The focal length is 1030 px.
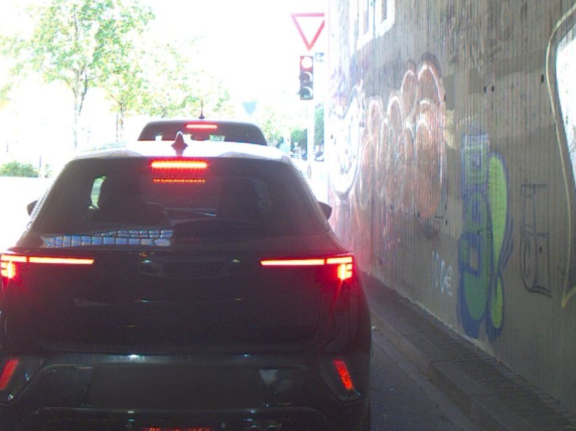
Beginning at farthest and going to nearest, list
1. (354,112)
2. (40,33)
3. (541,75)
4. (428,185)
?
(40,33) → (354,112) → (428,185) → (541,75)

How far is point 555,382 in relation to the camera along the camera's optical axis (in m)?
6.35

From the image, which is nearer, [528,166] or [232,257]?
[232,257]

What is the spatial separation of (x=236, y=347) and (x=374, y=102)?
813cm

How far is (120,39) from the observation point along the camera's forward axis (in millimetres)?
55255

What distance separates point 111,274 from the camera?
4.29m

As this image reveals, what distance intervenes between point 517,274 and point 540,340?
0.53 metres

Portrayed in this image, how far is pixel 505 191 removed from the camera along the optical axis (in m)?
7.21

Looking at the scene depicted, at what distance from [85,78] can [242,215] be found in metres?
55.4

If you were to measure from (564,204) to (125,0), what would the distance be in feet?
165

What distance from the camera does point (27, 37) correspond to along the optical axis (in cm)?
5552

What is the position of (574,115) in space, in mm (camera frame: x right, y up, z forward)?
(1648, 555, 6044)

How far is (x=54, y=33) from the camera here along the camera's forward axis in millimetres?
52733

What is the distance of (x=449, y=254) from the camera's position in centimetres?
883

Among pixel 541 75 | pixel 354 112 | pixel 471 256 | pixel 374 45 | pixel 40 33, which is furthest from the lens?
pixel 40 33

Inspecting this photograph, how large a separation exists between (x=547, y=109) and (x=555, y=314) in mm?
1187

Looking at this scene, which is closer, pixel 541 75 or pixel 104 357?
pixel 104 357

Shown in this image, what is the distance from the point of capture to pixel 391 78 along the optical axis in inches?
435

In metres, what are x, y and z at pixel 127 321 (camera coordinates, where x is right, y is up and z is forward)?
(-0.67, -0.42, 4.31)

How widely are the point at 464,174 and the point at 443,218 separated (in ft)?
2.56

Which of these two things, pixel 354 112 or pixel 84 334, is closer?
pixel 84 334

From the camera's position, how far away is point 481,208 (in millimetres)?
7857

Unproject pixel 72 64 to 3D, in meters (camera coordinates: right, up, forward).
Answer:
(-12.07, 8.03, 57.04)
